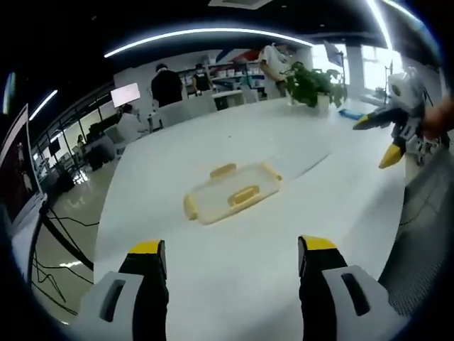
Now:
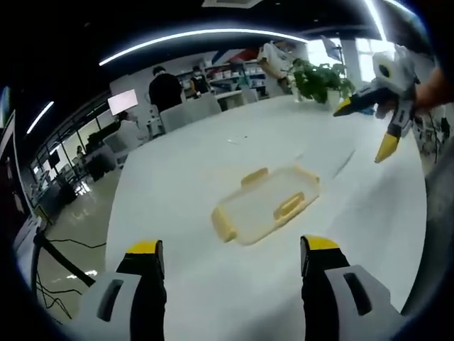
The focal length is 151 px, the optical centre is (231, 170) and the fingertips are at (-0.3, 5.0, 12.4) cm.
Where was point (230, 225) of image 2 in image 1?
[194, 207]
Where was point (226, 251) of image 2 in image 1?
[188, 228]
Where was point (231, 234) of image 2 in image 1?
[193, 214]
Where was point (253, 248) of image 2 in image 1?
[211, 227]
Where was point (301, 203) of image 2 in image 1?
[256, 195]
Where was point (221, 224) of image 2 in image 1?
[188, 206]
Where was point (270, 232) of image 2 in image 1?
[226, 216]
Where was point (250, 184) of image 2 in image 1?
[218, 177]
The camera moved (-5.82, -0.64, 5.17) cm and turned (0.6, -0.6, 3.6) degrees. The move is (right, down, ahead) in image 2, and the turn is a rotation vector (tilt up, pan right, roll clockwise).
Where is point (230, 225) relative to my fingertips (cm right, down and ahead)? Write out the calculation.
In image 1: (194, 207)
Lens distortion: small
With the camera's turn undone = (194, 207) rotated by (-0.6, 0.6, -3.6) degrees = (198, 211)
Parallax in x = 198 - 230 = -32 px
Pixels from centre = 198 - 231 = -33 px
Depth = (focal length * move right - pixels from centre * move ahead) / parallax = (151 * (-5.82) - (-33) * 5.17) / (-32) = (-878.82 - (-170.61)) / (-32) = -708.21 / (-32) = 22.1 cm
Right of the camera: about -0.2 cm
Down from the camera: about 8.4 cm
From the fingertips = (right, down, depth) - fingertips = (-0.2, 8.4, 22.1) - (-0.3, 5.0, 12.4) = (0.1, 3.4, 9.7) cm
Would the fingertips close on that exact spot? no
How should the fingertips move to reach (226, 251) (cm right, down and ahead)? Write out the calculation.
In image 1: (188, 228)
Lens distortion: too large to triangulate
Estimated depth: about 19.0 cm
Right of the camera: about -0.7 cm
Down from the camera: about 11.5 cm
From the fingertips = (right, down, depth) - fingertips = (-0.7, 11.5, 19.0) - (-0.3, 5.0, 12.4) = (-0.4, 6.5, 6.6) cm
Would the fingertips close on that exact spot? no
